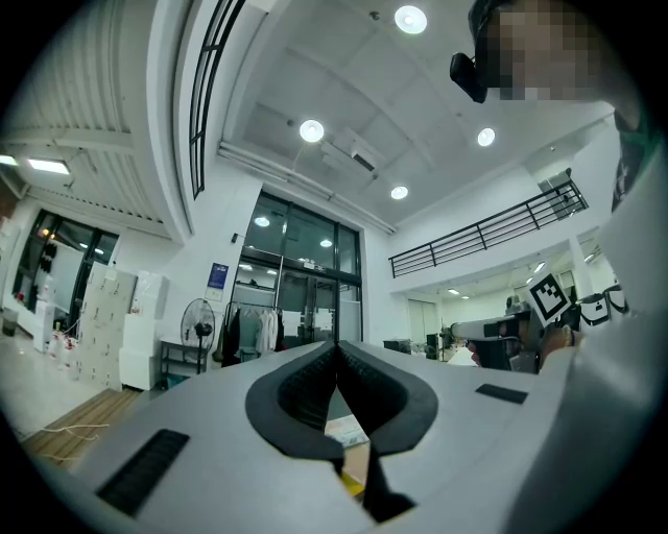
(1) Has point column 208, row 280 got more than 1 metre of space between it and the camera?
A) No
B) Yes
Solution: B)
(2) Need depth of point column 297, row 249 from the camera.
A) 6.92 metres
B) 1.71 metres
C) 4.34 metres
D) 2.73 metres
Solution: C)
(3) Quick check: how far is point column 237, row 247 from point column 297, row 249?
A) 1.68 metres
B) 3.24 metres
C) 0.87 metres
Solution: A)
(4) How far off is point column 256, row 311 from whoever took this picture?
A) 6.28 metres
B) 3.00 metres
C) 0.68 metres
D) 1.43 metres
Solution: B)
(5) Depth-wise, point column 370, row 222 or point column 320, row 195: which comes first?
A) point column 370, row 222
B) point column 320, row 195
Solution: B)
